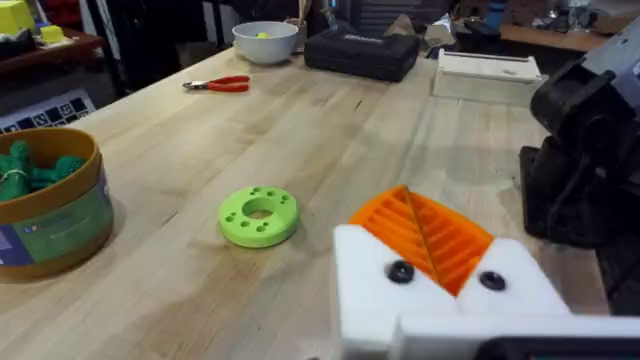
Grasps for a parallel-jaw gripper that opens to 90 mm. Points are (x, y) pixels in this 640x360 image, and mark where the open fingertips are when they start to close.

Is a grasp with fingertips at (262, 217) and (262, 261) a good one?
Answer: Yes

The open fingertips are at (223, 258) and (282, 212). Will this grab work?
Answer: No

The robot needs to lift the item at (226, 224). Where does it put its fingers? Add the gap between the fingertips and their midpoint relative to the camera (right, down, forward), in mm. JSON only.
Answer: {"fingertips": [[215, 229], [295, 238]], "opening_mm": 90, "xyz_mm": [-68, 55, 397]}

